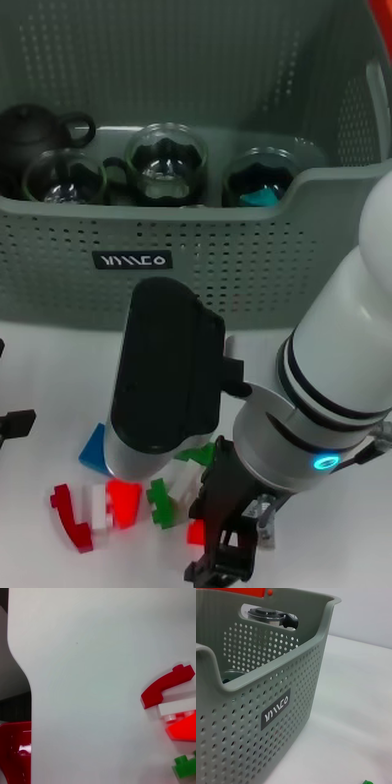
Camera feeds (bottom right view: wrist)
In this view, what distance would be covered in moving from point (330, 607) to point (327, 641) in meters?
0.522

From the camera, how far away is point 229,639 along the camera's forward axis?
18.87 inches

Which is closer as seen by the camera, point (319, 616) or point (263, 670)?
point (263, 670)

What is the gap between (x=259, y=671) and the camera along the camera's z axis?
20.8cm

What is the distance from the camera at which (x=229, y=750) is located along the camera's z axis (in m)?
0.212

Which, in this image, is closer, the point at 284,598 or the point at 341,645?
the point at 284,598

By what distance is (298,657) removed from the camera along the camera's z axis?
0.907 feet

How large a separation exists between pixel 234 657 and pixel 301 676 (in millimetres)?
220

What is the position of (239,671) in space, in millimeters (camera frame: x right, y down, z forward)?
(-102, -27, 493)

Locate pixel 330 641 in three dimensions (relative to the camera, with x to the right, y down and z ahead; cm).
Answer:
(11.3, -14.0, 84.7)

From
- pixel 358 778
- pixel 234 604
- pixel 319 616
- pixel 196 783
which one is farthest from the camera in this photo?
pixel 234 604

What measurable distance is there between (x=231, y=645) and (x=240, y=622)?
0.153ft

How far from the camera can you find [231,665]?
0.495 m

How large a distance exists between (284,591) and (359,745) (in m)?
0.257

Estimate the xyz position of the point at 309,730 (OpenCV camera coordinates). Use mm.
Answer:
(24, 68, 412)

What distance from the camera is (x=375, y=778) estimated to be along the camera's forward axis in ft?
1.117

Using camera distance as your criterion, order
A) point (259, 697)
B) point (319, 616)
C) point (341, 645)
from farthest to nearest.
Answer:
point (341, 645)
point (319, 616)
point (259, 697)

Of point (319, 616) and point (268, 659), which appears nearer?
point (319, 616)

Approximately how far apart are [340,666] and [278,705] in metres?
0.427

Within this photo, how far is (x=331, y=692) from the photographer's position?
0.536 m

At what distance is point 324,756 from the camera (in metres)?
0.364

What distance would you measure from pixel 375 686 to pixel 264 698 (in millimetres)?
403

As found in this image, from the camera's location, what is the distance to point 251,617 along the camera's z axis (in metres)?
0.574
